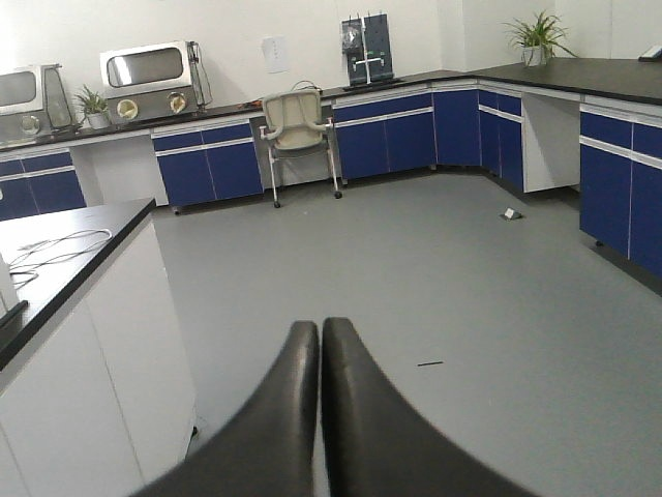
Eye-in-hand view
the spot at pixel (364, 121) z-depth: 4.12 m
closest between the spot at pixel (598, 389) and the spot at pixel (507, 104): the spot at pixel (598, 389)
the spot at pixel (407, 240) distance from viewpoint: 3.00 m
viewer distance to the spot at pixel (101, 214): 1.46 m
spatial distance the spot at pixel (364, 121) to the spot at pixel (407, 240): 1.46 m
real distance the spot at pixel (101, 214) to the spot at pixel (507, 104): 2.67 m
